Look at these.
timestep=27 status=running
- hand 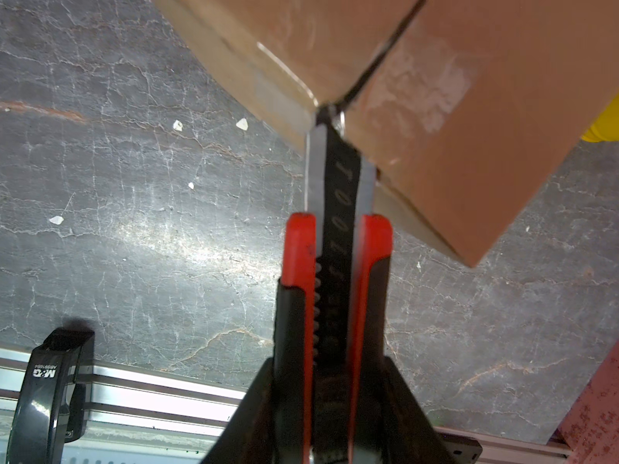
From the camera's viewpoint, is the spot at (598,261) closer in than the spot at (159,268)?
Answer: nope
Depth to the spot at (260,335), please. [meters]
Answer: 0.272
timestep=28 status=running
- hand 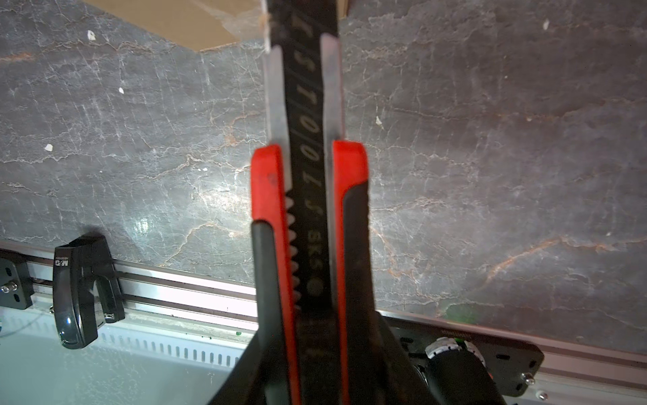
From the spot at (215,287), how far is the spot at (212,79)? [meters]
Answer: 0.207
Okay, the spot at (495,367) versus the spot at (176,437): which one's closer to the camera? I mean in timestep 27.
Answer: spot at (176,437)
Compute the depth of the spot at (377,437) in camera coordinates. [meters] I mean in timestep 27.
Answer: 0.077
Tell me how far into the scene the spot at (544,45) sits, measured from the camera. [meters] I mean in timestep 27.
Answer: 0.064
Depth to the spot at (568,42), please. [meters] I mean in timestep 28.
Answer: 0.177
